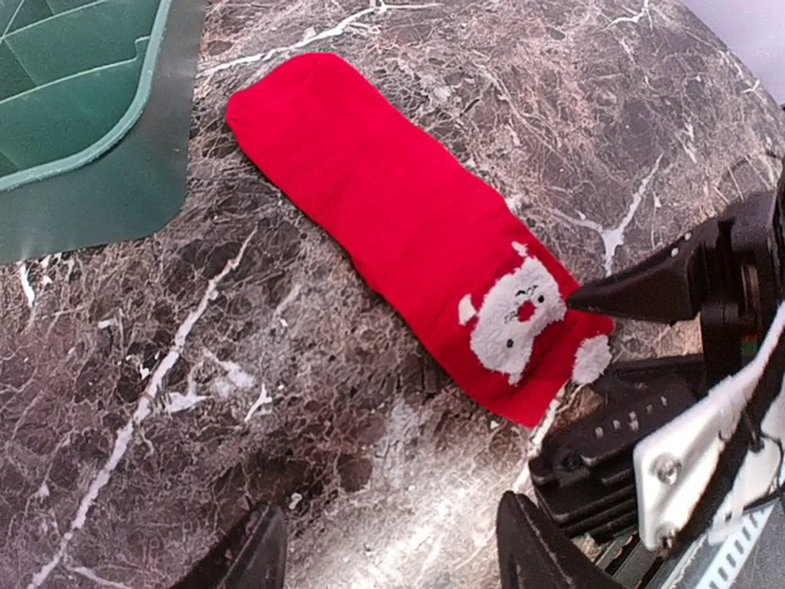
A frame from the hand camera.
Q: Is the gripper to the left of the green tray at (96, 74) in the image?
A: No
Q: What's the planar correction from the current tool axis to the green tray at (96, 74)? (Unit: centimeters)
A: 12.5 cm left and 11.7 cm up
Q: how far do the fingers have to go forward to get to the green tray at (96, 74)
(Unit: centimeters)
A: 10.0 cm
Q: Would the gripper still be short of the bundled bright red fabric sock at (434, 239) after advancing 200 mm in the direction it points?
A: No
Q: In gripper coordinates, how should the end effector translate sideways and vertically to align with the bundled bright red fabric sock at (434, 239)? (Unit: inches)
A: 0.9 in right and 1.2 in up
